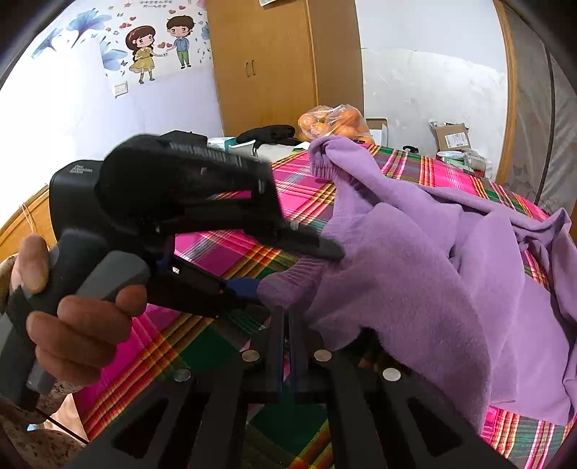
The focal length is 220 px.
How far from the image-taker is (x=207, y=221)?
10.4cm

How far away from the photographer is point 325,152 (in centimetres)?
27.7

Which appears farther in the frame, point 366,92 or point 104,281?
point 366,92

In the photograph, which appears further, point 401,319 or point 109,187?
point 401,319

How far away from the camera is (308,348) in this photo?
0.084m

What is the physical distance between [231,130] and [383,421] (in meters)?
1.647

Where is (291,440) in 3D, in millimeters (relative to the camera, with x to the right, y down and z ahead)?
(3, 110, 95)

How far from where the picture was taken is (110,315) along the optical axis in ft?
0.234

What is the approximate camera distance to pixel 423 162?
1.340ft

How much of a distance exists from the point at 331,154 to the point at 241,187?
206 mm

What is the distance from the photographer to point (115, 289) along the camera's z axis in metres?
0.073

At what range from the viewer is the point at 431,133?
3.262 feet

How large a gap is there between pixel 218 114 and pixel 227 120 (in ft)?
0.354

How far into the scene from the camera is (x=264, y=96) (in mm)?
1003

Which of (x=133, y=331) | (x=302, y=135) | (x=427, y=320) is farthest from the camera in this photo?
(x=302, y=135)

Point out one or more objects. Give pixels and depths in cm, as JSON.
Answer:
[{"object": "plaid cloth", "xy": [231, 249], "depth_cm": 23.4}]

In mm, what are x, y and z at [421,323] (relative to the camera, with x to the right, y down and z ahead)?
(70, 37, 95)

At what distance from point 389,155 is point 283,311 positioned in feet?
1.612
